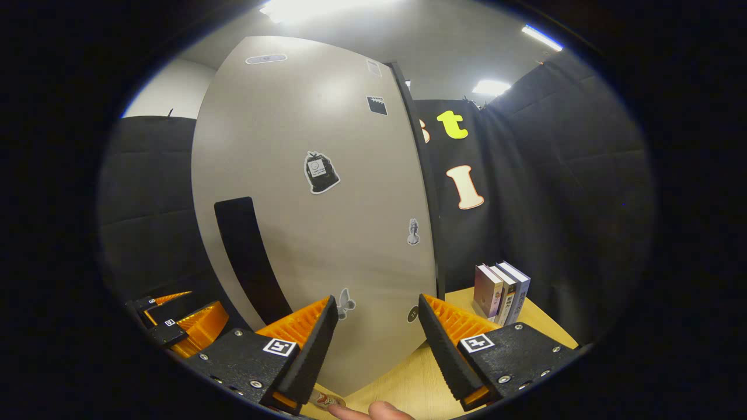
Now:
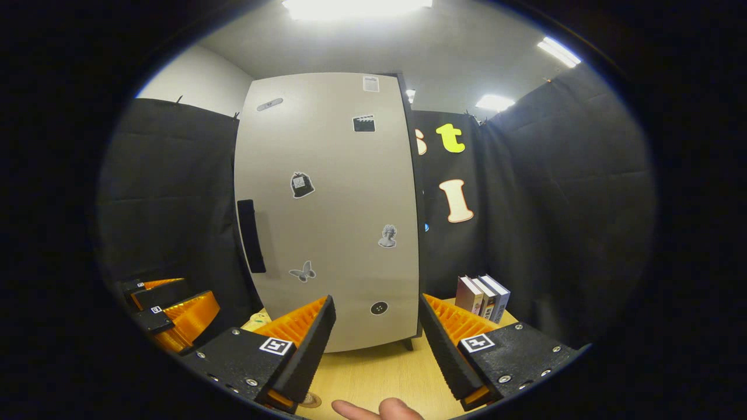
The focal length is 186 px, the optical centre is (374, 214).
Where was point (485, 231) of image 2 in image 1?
[497, 216]
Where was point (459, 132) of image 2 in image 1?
[460, 118]
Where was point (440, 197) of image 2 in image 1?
[449, 184]
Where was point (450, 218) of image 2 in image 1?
[461, 205]
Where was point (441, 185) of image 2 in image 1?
[448, 172]
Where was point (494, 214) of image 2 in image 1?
[504, 199]
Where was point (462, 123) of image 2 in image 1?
[462, 109]
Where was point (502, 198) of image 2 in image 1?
[511, 181]
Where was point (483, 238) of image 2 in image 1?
[496, 224]
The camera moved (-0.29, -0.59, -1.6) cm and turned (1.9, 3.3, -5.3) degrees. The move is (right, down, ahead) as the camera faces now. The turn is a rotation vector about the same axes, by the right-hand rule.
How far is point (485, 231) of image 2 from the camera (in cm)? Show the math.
In image 1: (497, 216)
Lens distortion: too large to triangulate
Depth by eye ≈ 98.5 cm
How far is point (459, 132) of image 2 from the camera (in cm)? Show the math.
In image 1: (460, 118)
Lens distortion: too large to triangulate
Depth by eye ≈ 114.0 cm
